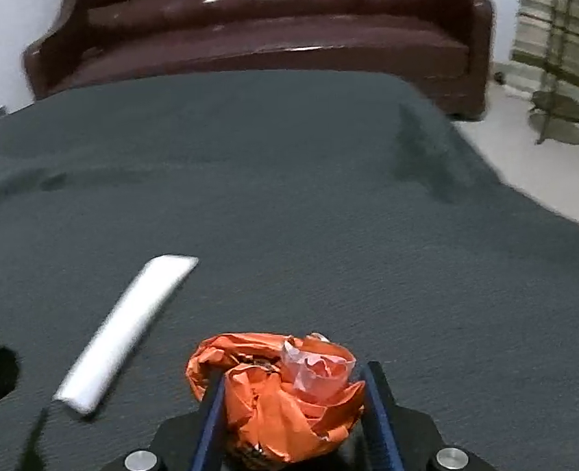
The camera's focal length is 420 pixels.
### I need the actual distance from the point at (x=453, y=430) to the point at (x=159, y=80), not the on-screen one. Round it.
approximately 0.49 meters

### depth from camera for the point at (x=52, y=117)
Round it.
approximately 0.45 meters

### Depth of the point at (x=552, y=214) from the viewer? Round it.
approximately 0.25 meters

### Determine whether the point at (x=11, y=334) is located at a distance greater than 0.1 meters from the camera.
yes

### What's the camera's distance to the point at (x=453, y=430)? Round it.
approximately 0.13 meters

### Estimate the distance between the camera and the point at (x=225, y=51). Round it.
approximately 1.44 meters

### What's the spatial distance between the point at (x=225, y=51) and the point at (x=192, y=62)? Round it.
approximately 0.13 meters

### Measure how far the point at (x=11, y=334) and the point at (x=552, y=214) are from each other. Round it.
approximately 0.34 meters

